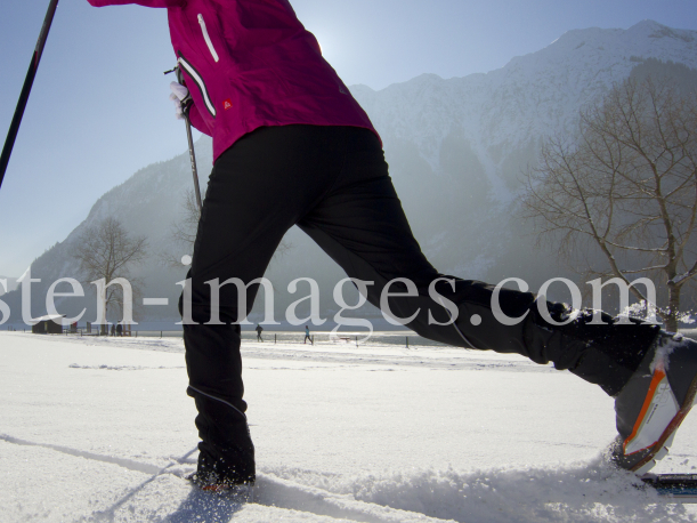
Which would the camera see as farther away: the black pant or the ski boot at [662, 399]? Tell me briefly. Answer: The black pant is deeper.
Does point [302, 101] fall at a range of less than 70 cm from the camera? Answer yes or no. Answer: No.
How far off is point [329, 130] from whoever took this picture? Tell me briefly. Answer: It's 121.1 cm away.
